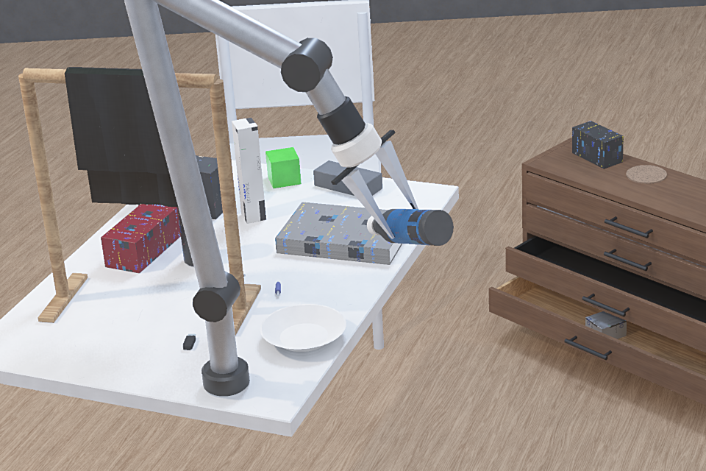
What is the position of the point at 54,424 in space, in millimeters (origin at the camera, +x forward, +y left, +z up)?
(3909, 765, -483)

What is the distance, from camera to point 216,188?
2.975 metres

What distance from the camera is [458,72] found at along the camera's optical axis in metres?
5.853

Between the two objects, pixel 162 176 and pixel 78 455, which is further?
pixel 78 455

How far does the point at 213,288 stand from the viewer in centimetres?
235.8

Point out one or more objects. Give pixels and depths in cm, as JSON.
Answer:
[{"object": "box", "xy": [140, 238], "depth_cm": 280.1}, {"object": "plate", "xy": [303, 327], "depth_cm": 260.7}]

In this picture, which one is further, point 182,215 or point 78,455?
point 78,455

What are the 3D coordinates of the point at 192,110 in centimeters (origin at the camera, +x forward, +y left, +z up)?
(567.9, 59.8, 46.7)

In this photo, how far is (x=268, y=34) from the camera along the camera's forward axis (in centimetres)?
212.8

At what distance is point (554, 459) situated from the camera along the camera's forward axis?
3654 mm

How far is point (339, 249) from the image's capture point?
280.7 centimetres

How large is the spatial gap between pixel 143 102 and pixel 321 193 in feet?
2.124

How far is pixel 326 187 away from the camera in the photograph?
308.2 cm

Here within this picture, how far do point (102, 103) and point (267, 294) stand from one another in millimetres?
462

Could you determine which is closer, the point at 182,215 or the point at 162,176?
the point at 182,215

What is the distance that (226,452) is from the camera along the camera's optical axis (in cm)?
375.5

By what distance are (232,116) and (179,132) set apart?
198.6 centimetres

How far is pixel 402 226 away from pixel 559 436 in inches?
65.72
